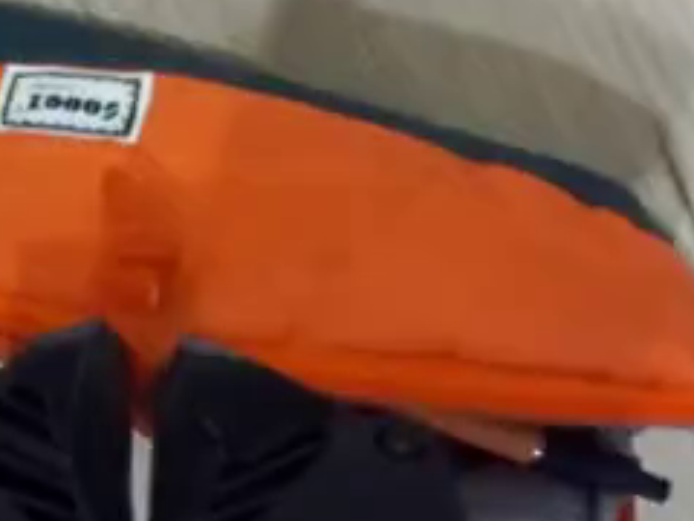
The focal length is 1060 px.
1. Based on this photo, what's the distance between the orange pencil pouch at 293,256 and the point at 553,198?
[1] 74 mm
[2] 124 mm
[1] 74 mm
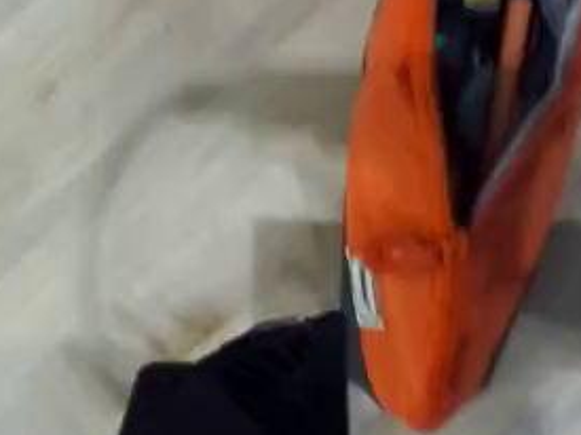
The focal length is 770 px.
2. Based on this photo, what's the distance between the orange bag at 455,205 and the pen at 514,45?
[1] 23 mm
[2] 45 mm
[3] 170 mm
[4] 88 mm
[4] 88 mm
